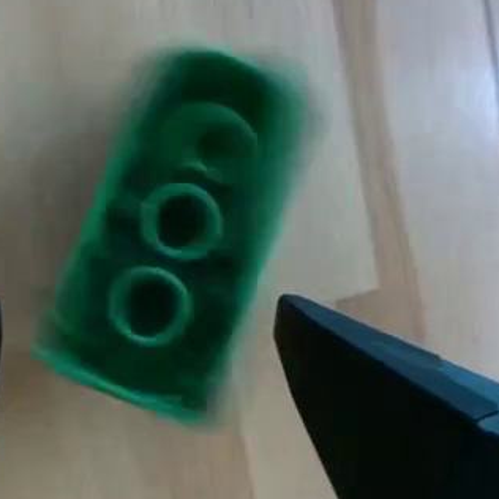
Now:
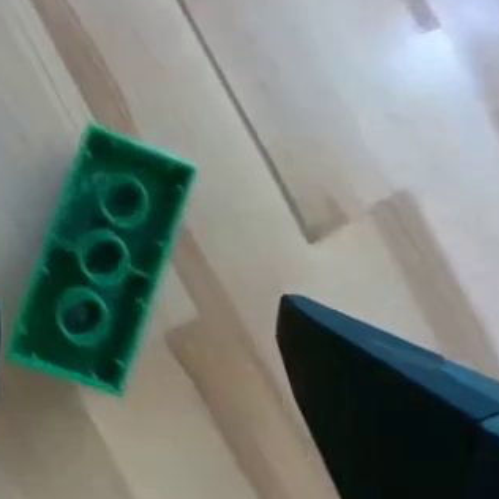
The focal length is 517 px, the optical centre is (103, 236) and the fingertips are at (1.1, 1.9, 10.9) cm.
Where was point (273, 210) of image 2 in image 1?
[494, 202]
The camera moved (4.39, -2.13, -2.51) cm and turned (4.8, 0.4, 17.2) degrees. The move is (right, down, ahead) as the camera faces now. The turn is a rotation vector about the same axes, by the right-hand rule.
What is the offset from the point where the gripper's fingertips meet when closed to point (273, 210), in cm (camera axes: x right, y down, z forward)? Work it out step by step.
Same point in image 1: (494, 202)
Lens distortion: small
Without the rotation = (494, 202) rotated by (-4.8, -0.4, -17.2) degrees = (463, 133)
Parallax in x = 463 - 273 = 190 px
Pixels from centre = 463 - 103 = 360 px
Depth = (focal length × move right - pixels from centre × move ahead) / parallax = (517 × 4.39 - 360 × (-2.51)) / 190 = (2269.63 - (-903.6)) / 190 = 3173.23 / 190 = 16.7 cm
Right of the camera = (x - centre x) × depth / focal length = (273 - 103) × 16.7 / 517 = 5.5 cm
Down from the camera = (y - centre y) × depth / focal length = (210 - 236) × 16.7 / 517 = -0.8 cm
From the fingertips = (right, down, depth) - fingertips = (5.5, -0.8, 16.7) - (1.1, 1.9, 10.9) = (4.4, -2.7, 5.8) cm
Is that point where the fingertips would close? no
